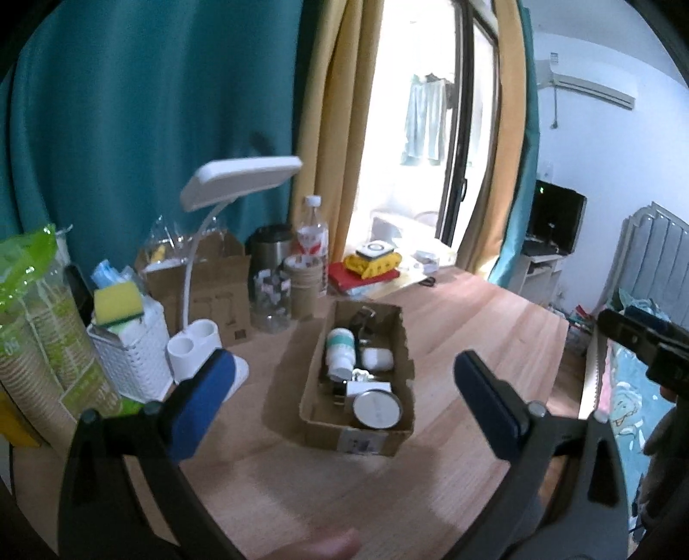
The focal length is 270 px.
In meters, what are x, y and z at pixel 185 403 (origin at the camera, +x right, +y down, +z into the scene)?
(-0.051, 0.041, 0.067)

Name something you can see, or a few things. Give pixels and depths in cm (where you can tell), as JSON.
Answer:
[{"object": "round silver tin", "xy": [378, 410], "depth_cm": 26.5}, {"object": "white desk lamp", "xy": [194, 345], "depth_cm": 31.4}, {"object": "wooden table", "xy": [482, 319], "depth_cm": 55.4}, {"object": "water bottle", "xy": [311, 241]}, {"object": "teal label", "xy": [341, 340], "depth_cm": 37.9}, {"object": "open cardboard box", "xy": [358, 440], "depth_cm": 25.0}]

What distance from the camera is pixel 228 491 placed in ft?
0.648

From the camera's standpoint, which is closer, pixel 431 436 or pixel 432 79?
pixel 431 436

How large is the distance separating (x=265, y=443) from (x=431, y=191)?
2033 mm

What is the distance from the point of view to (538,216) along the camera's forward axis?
151.0cm

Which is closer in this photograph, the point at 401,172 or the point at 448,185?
the point at 448,185

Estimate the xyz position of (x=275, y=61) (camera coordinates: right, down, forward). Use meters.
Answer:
(-0.119, -0.387, 0.345)

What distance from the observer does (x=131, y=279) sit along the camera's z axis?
0.976 ft

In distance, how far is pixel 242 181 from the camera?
198mm

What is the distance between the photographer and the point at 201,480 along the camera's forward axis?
0.201 meters

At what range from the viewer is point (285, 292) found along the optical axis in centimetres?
45.0

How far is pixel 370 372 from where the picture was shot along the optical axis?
1.276ft

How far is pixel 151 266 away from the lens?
0.302 metres

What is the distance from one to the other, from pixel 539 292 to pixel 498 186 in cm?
85.5

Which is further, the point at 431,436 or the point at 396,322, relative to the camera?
the point at 396,322

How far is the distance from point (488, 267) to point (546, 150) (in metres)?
1.353

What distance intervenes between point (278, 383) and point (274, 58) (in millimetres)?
552
